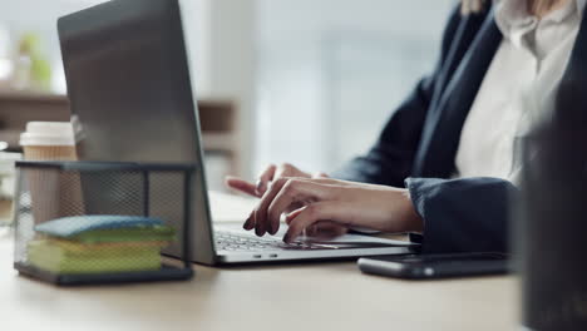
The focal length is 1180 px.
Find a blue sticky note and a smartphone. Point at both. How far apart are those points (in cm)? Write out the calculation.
Blue sticky note: at (93, 225), depth: about 111.5 cm
Smartphone: at (435, 265), depth: about 116.2 cm
Difference in the image plane: about 33.1 cm
Depth difference = 116.2 - 111.5 = 4.7 cm
Distance = sqrt(difference in the image plane^2 + depth difference^2) = sqrt(33.1^2 + 4.7^2) = 33.4 cm
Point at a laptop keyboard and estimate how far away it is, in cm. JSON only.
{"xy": [259, 243], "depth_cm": 135.1}
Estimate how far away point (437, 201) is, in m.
1.283
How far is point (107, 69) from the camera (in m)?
1.326
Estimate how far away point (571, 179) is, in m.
0.799
